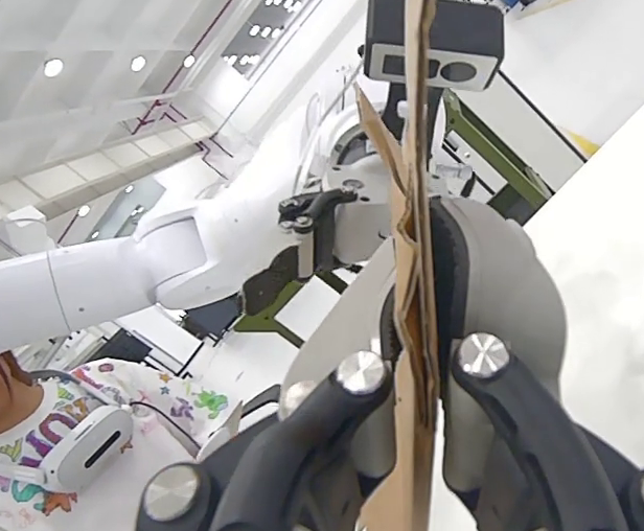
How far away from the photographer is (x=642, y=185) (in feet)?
1.45

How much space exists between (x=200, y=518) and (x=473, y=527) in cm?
40.0

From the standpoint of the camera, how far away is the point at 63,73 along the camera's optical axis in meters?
5.65

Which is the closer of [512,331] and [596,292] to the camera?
[512,331]

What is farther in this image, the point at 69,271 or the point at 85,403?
the point at 85,403

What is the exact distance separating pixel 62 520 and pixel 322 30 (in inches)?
220.24

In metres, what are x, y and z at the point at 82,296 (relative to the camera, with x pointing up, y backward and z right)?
(-0.028, -0.558, -0.233)

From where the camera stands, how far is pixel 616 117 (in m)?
1.61

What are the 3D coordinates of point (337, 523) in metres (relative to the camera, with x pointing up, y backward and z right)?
(-0.041, -0.082, 0.002)

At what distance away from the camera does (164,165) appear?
21.120ft

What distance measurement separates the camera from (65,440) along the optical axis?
898 millimetres

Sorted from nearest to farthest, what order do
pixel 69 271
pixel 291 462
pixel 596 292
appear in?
pixel 291 462 < pixel 596 292 < pixel 69 271

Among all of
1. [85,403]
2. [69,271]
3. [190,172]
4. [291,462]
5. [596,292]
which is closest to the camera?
[291,462]

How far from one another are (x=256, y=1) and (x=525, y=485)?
6.70 metres

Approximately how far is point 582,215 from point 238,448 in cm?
53.4

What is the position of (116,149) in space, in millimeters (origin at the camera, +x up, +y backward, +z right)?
(1390, -6467, -2388)

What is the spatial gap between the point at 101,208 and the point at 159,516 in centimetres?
689.4

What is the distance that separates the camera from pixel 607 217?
46.6 centimetres

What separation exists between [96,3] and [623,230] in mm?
5984

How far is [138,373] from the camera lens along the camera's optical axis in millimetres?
1045

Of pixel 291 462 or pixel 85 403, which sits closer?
pixel 291 462

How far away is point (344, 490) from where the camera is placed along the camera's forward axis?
0.08 m

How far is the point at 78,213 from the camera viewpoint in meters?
6.45
